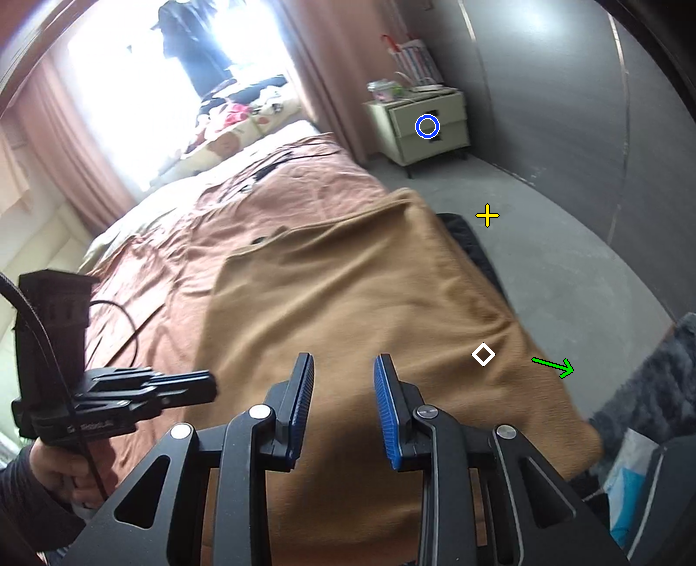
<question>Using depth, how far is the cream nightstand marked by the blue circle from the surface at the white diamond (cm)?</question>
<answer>approx 145.6 cm</answer>
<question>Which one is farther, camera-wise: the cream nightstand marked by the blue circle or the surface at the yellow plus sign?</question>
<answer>The cream nightstand marked by the blue circle is the more distant one.</answer>
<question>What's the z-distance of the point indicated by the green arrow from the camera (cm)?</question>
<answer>Estimated at 51.3 cm.</answer>
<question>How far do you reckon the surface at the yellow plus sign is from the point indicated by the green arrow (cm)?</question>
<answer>About 74.5 cm, straight-line.</answer>
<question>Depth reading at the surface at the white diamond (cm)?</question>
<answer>Close to 16.6 cm.</answer>
